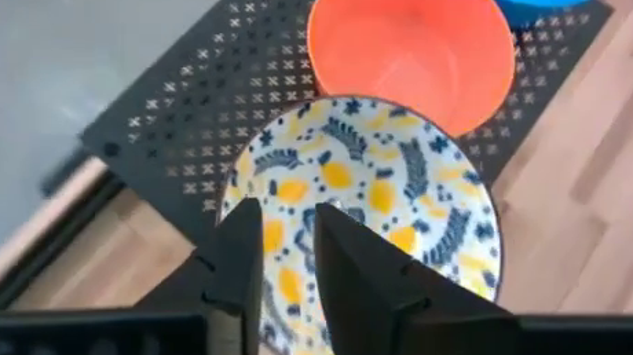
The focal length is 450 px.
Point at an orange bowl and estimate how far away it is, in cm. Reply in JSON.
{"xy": [409, 36], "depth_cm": 29.6}
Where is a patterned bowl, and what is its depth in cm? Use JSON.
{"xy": [351, 153], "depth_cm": 22.4}
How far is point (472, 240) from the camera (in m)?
0.192
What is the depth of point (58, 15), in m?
1.447
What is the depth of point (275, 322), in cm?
18.4
